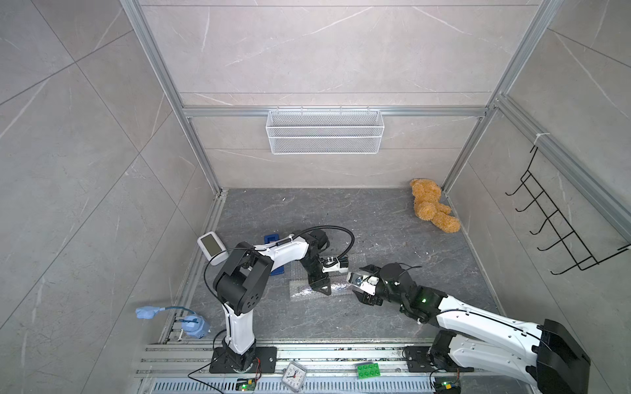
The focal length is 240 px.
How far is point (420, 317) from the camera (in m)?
0.579
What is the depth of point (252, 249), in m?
0.541
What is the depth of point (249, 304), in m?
0.500
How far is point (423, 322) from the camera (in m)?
0.585
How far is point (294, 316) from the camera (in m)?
0.840
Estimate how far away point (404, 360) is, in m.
0.761
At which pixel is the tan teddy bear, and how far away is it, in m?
(425, 209), 0.954 m
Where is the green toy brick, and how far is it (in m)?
(370, 370), 0.701 m
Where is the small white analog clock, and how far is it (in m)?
(294, 375), 0.707 m
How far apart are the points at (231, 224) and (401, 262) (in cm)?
76.1
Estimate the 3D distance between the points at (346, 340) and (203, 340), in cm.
47.9
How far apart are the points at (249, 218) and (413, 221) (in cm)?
76.0
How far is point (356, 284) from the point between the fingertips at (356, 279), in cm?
13.8
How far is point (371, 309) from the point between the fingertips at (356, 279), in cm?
14.2
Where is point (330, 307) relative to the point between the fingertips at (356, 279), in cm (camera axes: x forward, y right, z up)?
4.7, -8.7, -11.5
